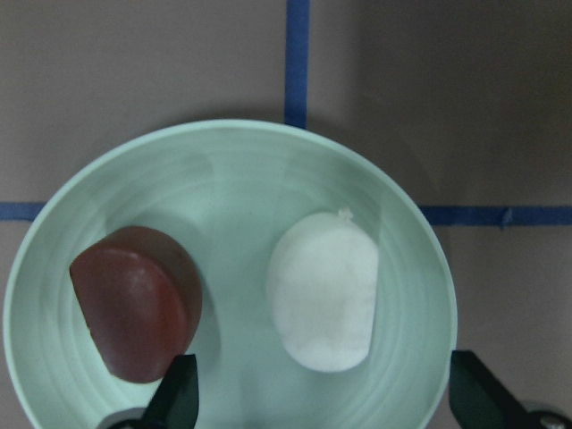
Do you know how far the fingertips are from the pale green plate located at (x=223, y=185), in centimeters?
9 cm

